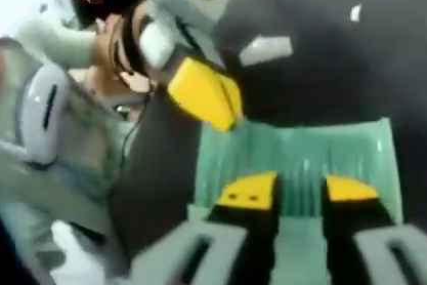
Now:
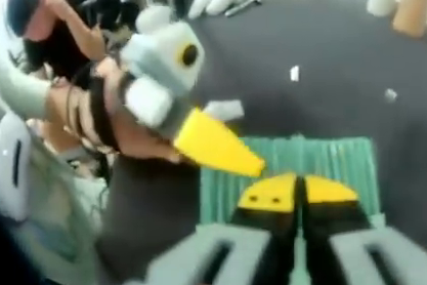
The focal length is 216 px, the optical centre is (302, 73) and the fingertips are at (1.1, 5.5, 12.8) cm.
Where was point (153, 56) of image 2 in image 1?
out of view
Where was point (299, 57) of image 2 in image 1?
out of view
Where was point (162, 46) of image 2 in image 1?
out of view
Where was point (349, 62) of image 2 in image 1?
[416, 9]
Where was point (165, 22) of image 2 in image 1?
out of view
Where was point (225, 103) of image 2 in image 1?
[274, 39]
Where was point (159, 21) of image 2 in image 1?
out of view
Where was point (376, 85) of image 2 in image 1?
out of view
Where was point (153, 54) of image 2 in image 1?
out of view
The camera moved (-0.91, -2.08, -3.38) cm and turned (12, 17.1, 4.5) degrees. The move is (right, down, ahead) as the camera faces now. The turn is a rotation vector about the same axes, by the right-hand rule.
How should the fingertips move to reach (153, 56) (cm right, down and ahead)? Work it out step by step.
Match in image 1: out of view, so can't triangulate
Estimated depth ≈ 15.0 cm
Right of the camera ≈ -12.6 cm
Down from the camera ≈ -1.4 cm
From the fingertips = (right, down, depth) - fingertips = (-12.6, -1.4, 15.0) - (1.1, 5.5, 12.8) = (-13.7, -6.9, 2.2) cm
Between the fingers? no
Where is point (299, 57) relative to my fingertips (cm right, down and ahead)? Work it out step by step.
Match in image 1: out of view, so can't triangulate
Estimated depth ≈ 36.5 cm
Right of the camera = (x - centre x) · depth / focal length = (299 - 302) · 36.5 / 216 = -0.5 cm
Down from the camera = (y - centre y) · depth / focal length = (57 - 73) · 36.5 / 216 = -2.7 cm
From the fingertips = (right, down, depth) - fingertips = (-0.5, -2.7, 36.5) - (1.1, 5.5, 12.8) = (-1.6, -8.2, 23.7) cm
Between the fingers? no
